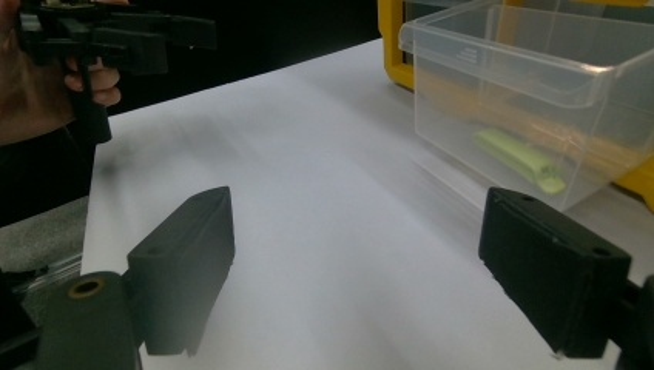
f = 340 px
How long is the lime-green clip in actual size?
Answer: About 4.8 cm
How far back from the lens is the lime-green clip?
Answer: About 17.2 cm
